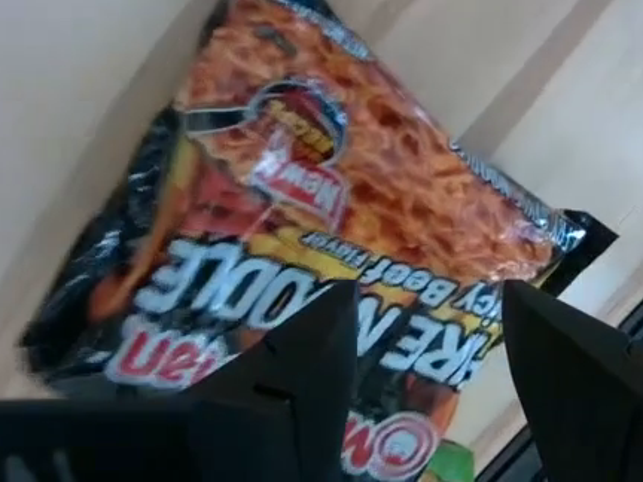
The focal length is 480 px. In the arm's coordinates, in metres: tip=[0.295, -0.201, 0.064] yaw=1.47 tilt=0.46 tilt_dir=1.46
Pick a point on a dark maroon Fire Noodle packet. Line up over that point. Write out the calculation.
Dark maroon Fire Noodle packet: at (307, 200)
Going straight down, the gripper lands at: (380, 258)
Gap right in the image: about -0.019 m
Gap up in the image: about 0.018 m
Image right, in the arm's axes = (cos(yaw), sin(yaw)) = (cos(1.47), sin(1.47)) = (0.101, 0.995)
Image up, in the arm's axes = (-sin(yaw), cos(yaw)) = (-0.995, 0.101)
Move = gap right * image right + gap up * image up = -0.019 * (0.101, 0.995) + 0.018 * (-0.995, 0.101) = (-0.020, -0.017) m
New position = tip + move = (0.295, -0.201) + (-0.020, -0.017) = (0.275, -0.218) m
Distance to move = sqrt((-0.020)^2 + (-0.017)^2) = 0.026 m
Already lined up (within 0.02 m)? 0.026 >= 0.02, so no
